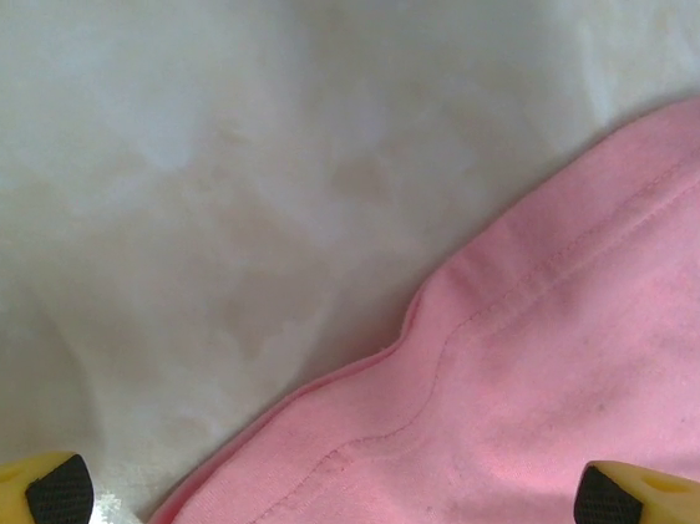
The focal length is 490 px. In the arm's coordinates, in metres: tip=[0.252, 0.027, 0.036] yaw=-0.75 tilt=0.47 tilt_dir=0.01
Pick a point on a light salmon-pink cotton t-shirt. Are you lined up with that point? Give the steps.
Light salmon-pink cotton t-shirt: at (571, 341)
Where the gripper would land: (297, 432)
Gap right in the image ≈ 0.081 m
Gap up in the image ≈ 0.018 m
Image right, in the arm's axes = (cos(yaw), sin(yaw)) = (cos(-0.75), sin(-0.75)) = (0.732, -0.682)
Image up, in the arm's axes = (-sin(yaw), cos(yaw)) = (0.682, 0.732)
Move = gap right * image right + gap up * image up = 0.081 * (0.732, -0.682) + 0.018 * (0.682, 0.732) = (0.072, -0.042) m
Goal = tip + move = (0.252, 0.027) + (0.072, -0.042) = (0.324, -0.015) m
Length of the move = sqrt(0.072^2 + (-0.042)^2) = 0.083 m
Lined up (within 0.02 m)? 0.083 >= 0.02, so no
